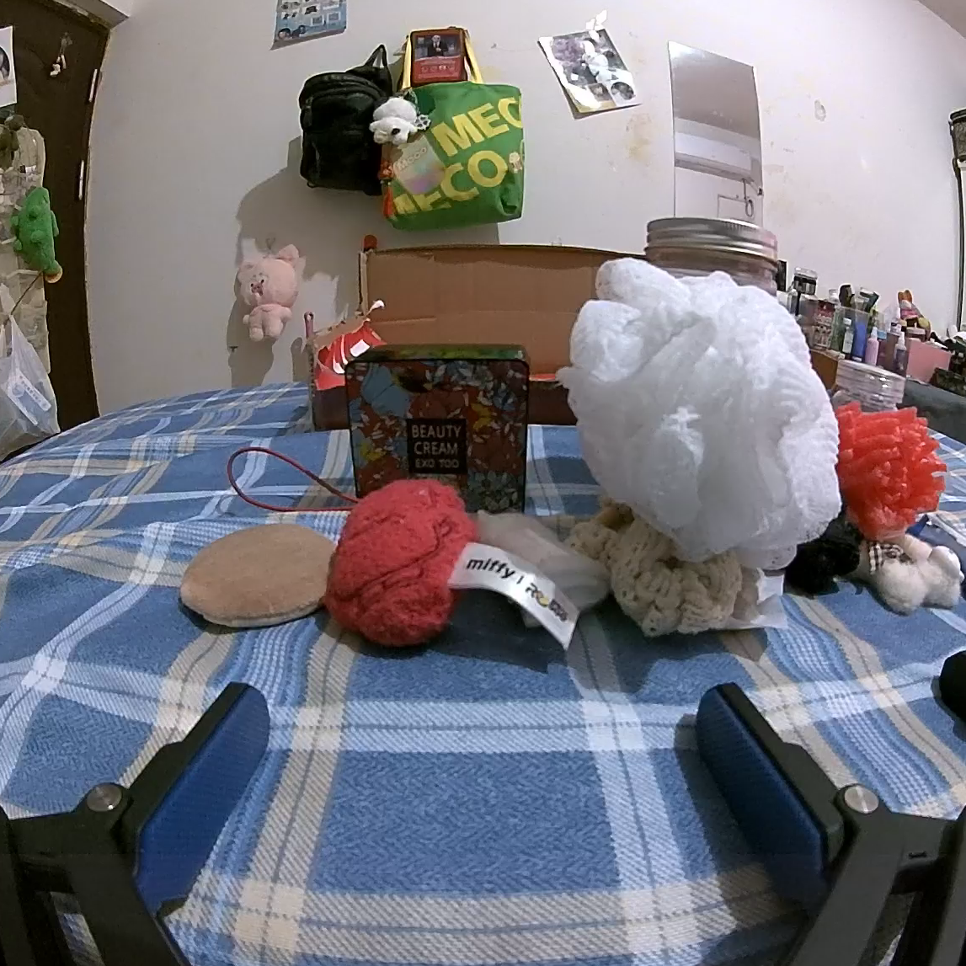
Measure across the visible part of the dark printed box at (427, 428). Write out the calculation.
True size ~ 6.7 cm
Endpoints: (349, 428), (525, 428)
Apparent size = 525 - 349 = 176 px
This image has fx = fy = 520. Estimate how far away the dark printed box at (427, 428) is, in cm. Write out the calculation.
Distance from the camera = focal length * true size / apparent size = 520 * 6.7 / 176 = 19.8 cm
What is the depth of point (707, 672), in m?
0.124
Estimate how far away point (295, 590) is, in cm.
14.3
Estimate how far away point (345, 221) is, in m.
1.137
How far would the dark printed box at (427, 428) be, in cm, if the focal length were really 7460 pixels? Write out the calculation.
Distance from the camera = focal length * true size / apparent size = 7460 * 6.7 / 176 = 284.0 cm
